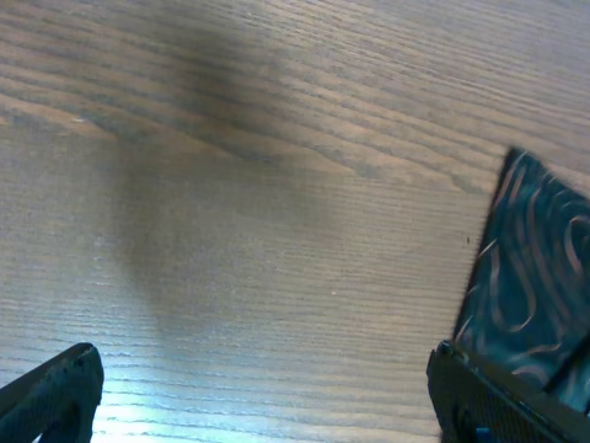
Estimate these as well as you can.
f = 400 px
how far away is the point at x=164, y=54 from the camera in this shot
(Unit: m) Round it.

It's about 0.26 meters away.

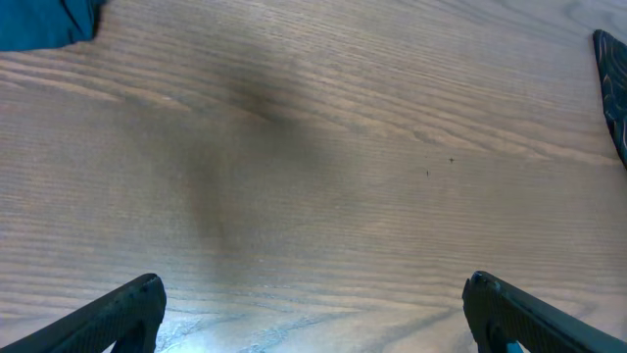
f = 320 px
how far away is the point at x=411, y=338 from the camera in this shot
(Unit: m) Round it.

It's about 0.31 meters away.

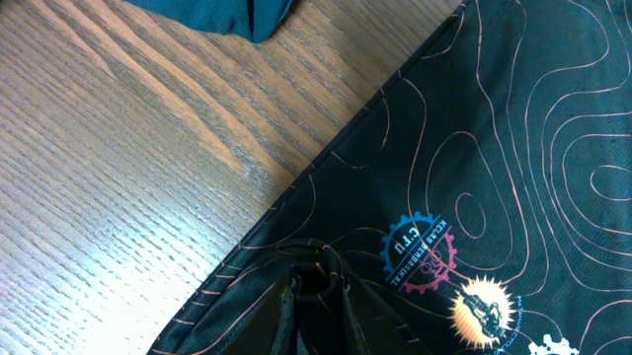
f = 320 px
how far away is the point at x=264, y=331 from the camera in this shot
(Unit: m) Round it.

It's about 0.06 meters away.

